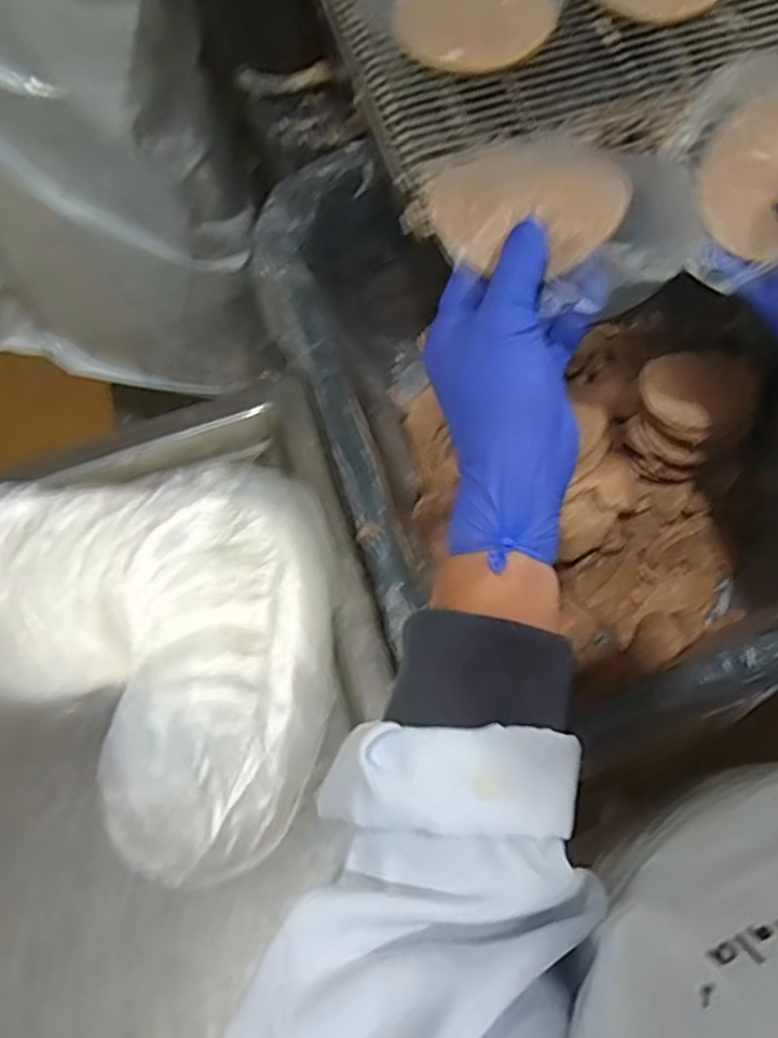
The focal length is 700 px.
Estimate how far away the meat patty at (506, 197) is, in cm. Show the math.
Edges: (428, 219), (632, 194)
Physical size ~ 9.3 cm
Apparent size = sqrt((632 - 428)**2 + (219 - 194)**2) = 206 px
Depth = focal length * physical size / apparent size = 700 * 9.3 / 206 = 31.6 cm
